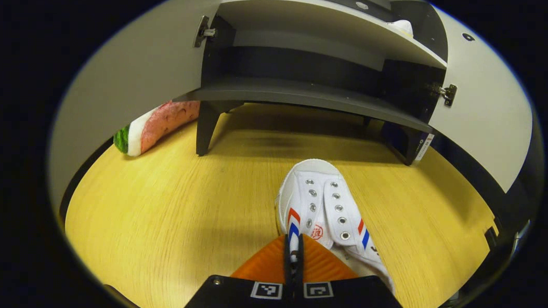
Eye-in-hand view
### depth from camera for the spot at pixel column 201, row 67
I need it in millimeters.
180 millimeters

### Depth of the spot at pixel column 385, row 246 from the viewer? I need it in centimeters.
14.2 centimeters

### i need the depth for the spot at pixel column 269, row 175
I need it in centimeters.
25.0 centimeters

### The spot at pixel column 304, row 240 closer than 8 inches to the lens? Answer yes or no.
Yes

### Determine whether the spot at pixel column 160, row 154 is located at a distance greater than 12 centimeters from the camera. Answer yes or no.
Yes

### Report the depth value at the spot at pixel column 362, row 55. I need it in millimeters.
381 millimeters

